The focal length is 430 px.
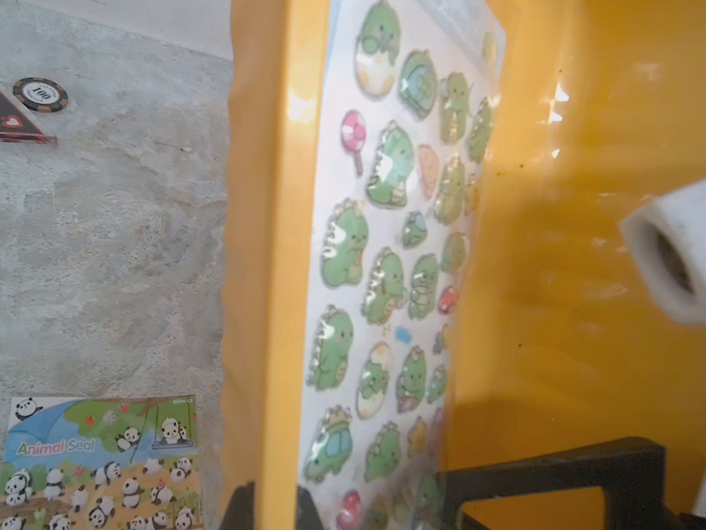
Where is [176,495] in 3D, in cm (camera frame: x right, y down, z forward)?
(-8.8, 10.8, 20.3)

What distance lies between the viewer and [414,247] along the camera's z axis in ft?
0.457

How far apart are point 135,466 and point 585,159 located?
244mm

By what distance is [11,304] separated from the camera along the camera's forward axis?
0.210 m

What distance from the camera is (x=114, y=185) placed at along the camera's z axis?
289 millimetres

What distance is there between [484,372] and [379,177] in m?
0.116

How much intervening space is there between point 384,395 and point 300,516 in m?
0.068

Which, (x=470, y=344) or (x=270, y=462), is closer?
(x=270, y=462)

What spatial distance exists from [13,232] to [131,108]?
15.5 centimetres

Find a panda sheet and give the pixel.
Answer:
(93, 515)

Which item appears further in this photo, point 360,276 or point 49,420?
point 49,420

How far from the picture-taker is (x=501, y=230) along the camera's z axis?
0.201 m

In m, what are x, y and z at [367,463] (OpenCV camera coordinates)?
(0.003, 0.059, 0.140)

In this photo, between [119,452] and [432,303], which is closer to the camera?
[432,303]

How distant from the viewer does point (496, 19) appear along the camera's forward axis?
162mm

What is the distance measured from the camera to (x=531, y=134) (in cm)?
19.5

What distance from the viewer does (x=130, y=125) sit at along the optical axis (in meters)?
0.331

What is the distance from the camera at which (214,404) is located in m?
0.239
